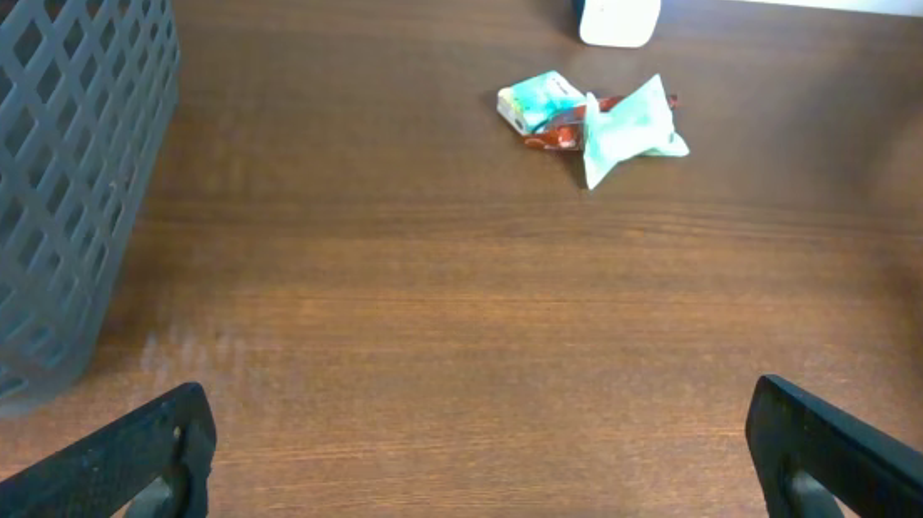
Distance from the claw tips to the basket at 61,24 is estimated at 0.313 m.
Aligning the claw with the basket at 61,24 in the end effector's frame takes 0.218 m left and 0.040 m up.
